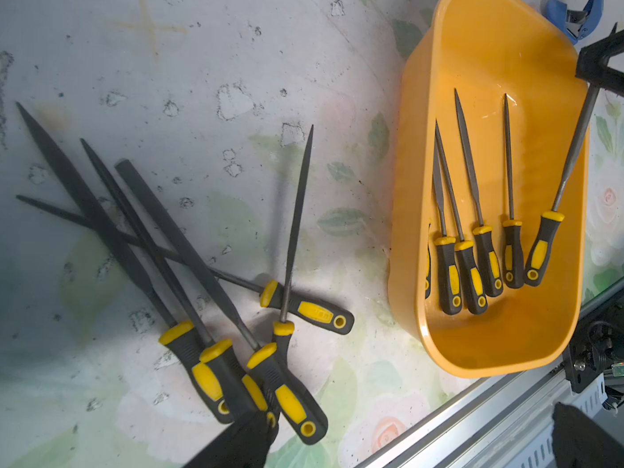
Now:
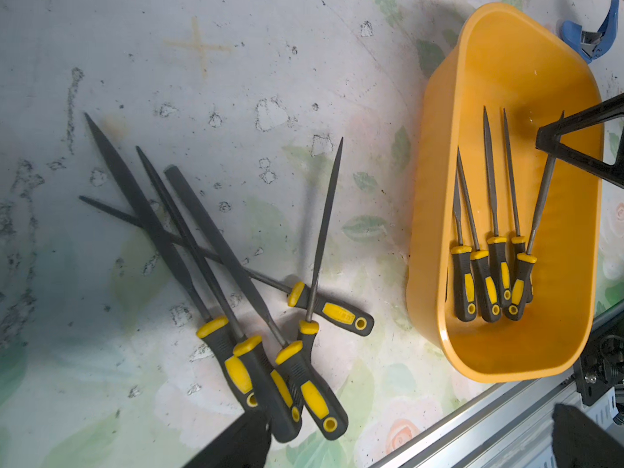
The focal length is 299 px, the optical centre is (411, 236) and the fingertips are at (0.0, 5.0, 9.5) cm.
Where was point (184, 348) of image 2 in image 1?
[148, 356]
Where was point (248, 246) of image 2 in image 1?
[215, 245]
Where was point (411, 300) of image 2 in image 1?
[393, 295]
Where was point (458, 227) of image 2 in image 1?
[441, 217]
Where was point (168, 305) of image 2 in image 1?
[127, 311]
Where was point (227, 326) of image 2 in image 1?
[193, 331]
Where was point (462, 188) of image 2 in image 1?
[444, 175]
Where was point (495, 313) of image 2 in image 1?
[481, 305]
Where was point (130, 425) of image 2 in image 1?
[90, 440]
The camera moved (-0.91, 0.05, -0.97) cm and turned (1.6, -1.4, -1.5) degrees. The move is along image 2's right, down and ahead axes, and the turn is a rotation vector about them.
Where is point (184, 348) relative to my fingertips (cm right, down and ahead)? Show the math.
Match in image 1: (148, 356)
Lens distortion: small
Corrected for the turn = (148, 356) rotated by (-1.6, 1.4, 1.5) degrees = (155, 356)
Shift in x = 155 - 184 = -29 px
Pixels from centre = 155 - 411 = -256 px
Depth = (focal length × move right - pixels from centre × move ahead) / shift = (299 × (-0.91) - (-256) × (-0.97)) / (-29) = (-272.09 - 248.32) / (-29) = -520.41 / (-29) = 17.9 cm
Right of the camera ≈ -13.6 cm
Down from the camera ≈ 6.3 cm
Offset = (right, down, depth) - fingertips = (-13.6, 6.3, 17.9) - (0.0, 5.0, 9.5) = (-13.6, 1.3, 8.4) cm
Between the fingers? no
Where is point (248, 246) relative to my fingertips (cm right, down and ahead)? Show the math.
Match in image 1: (215, 245)
Lens distortion: small
Corrected for the turn = (215, 245) rotated by (-1.6, 1.4, 1.5) degrees = (225, 248)
Shift in x = 225 - 248 = -23 px
Pixels from centre = 225 - 411 = -186 px
Depth = (focal length × move right - pixels from centre × move ahead) / shift = (299 × (-0.91) - (-186) × (-0.97)) / (-23) = (-272.09 - 180.42) / (-23) = -452.51 / (-23) = 19.7 cm
Right of the camera = (x - centre x) × depth / focal length = (248 - 411) × 19.7 / 299 = -10.7 cm
Down from the camera = (y - centre y) × depth / focal length = (246 - 236) × 19.7 / 299 = 0.7 cm
Offset = (right, down, depth) - fingertips = (-10.7, 0.7, 19.7) - (0.0, 5.0, 9.5) = (-10.7, -4.3, 10.2) cm
Between the fingers? no
